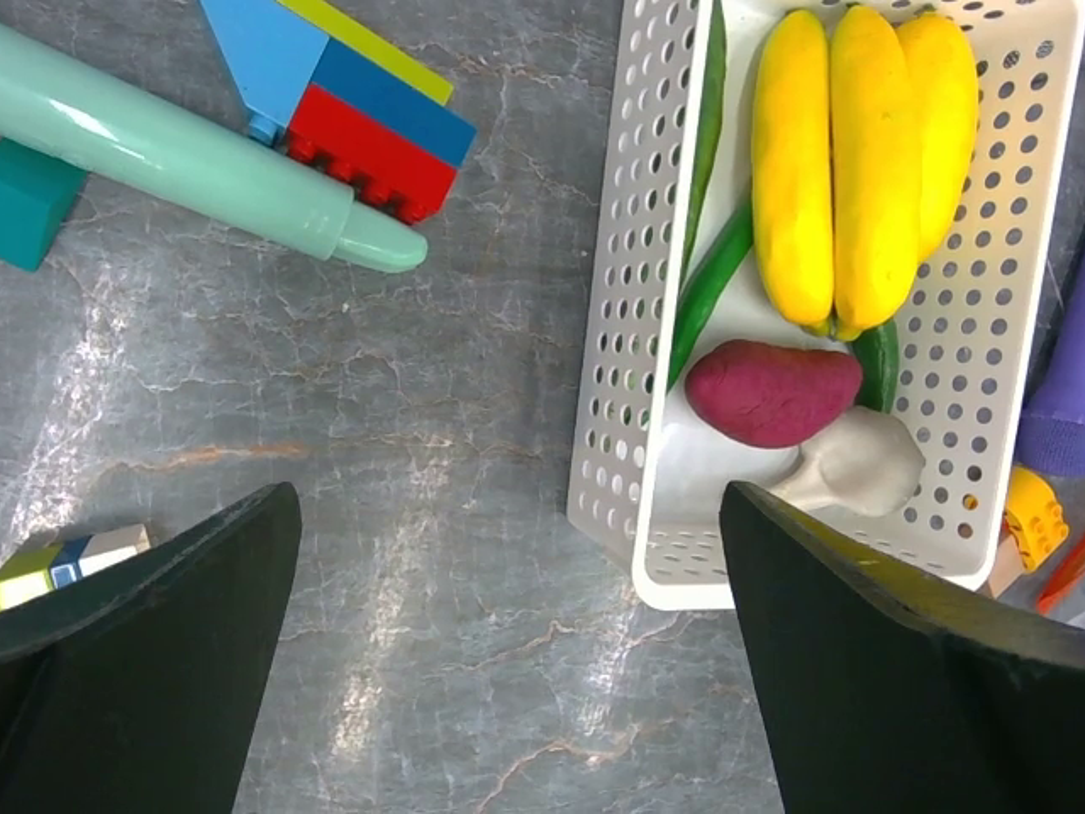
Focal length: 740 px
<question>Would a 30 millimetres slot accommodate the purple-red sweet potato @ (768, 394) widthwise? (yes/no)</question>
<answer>no</answer>
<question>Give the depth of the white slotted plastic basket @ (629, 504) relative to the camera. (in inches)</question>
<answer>11.6 inches</answer>
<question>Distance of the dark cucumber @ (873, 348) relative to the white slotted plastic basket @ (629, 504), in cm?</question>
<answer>19.3 centimetres</answer>
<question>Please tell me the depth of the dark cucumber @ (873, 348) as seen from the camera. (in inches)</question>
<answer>15.6 inches</answer>
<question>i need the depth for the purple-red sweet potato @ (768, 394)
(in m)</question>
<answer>0.335 metres</answer>
